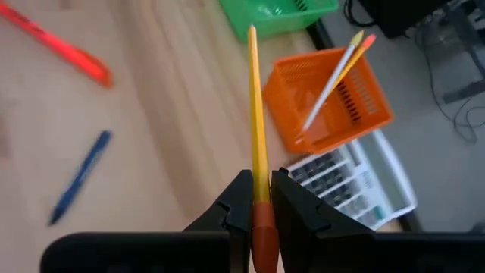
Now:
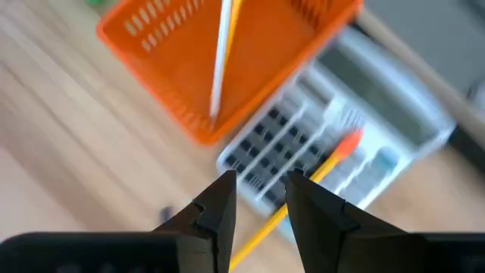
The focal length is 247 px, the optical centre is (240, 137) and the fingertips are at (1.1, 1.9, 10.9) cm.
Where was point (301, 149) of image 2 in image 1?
[336, 185]
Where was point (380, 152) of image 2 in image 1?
[376, 207]
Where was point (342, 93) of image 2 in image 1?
[367, 163]
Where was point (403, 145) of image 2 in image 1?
[389, 207]
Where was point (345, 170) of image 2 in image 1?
[356, 210]
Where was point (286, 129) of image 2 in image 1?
[332, 169]
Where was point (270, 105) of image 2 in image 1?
[328, 151]
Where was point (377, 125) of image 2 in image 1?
[380, 189]
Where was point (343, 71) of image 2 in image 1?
[370, 152]
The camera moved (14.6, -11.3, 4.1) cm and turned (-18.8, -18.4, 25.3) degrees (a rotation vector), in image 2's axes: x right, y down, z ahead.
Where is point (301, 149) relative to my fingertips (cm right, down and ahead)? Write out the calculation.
In image 1: (336, 185)
Lens distortion: small
With the camera's turn undone = (336, 185) rotated by (18.8, 18.4, -25.3) degrees = (441, 29)
Disparity in x = 441 − 301 = 140 px
Pixels from centre = 441 − 240 = 201 px
Depth = (focal length × move right − pixels from centre × move ahead) ÷ disparity = (247 × 14.6 − 201 × 4.1) ÷ 140 = (3606.2 − 824.1) ÷ 140 = 2782.1 ÷ 140 = 19.9 cm
Right of the camera = (x − centre x) × depth ÷ focal length = (301 − 240) × 19.9 ÷ 247 = 4.9 cm
Down from the camera = (y − centre y) × depth ÷ focal length = (149 − 137) × 19.9 ÷ 247 = 1.0 cm
Offset = (right, down, depth) − fingertips = (4.9, 1.0, 19.9) − (1.1, 1.9, 10.9) = (3.8, -0.9, 9.0) cm
Between the fingers? no
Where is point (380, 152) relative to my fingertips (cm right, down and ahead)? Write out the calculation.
In image 1: (376, 207)
Lens distortion: small
With the camera's turn undone = (376, 207) rotated by (18.8, 18.4, -25.3) degrees = (510, 29)
Disparity in x = 510 − 380 = 130 px
Pixels from centre = 510 − 240 = 270 px
Depth = (focal length × move right − pixels from centre × move ahead) ÷ disparity = (247 × 14.6 − 270 × 4.1) ÷ 130 = (3606.2 − 1107) ÷ 130 = 2499.2 ÷ 130 = 19.2 cm
Right of the camera = (x − centre x) × depth ÷ focal length = (380 − 240) × 19.2 ÷ 247 = 10.9 cm
Down from the camera = (y − centre y) × depth ÷ focal length = (152 − 137) × 19.2 ÷ 247 = 1.2 cm
Offset = (right, down, depth) − fingertips = (10.9, 1.2, 19.2) − (1.1, 1.9, 10.9) = (9.8, -0.7, 8.3) cm
Between the fingers? no
